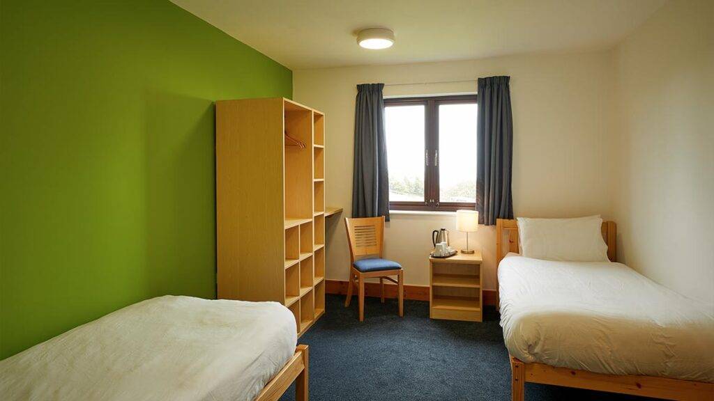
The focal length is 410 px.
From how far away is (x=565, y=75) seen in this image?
13.1ft

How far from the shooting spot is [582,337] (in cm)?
209

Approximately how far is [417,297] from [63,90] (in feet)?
11.7

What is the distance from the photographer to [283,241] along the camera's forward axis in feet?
10.2

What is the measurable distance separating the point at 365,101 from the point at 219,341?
312cm

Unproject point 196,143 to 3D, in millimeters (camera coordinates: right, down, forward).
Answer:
(-1172, -414, 3025)

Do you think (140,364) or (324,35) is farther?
(324,35)

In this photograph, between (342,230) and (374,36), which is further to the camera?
(342,230)

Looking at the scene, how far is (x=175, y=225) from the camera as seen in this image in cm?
283

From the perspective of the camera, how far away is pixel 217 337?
6.33ft

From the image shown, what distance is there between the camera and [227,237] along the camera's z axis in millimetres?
3219

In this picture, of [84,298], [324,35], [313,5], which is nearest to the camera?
[84,298]

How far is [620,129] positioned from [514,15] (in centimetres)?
155

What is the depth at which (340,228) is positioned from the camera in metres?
4.63

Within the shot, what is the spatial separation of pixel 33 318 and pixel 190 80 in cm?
178

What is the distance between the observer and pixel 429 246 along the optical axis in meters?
4.40

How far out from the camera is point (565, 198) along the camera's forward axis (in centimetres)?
404

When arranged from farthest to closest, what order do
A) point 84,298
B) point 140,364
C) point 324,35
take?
point 324,35 → point 84,298 → point 140,364

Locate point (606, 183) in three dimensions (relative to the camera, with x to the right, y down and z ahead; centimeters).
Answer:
(237, -16, 395)

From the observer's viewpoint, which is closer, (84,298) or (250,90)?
(84,298)

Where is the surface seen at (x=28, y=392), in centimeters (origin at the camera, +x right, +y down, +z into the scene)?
(-116, 68, 147)

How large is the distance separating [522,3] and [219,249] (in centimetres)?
283

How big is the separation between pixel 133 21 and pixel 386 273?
9.14ft
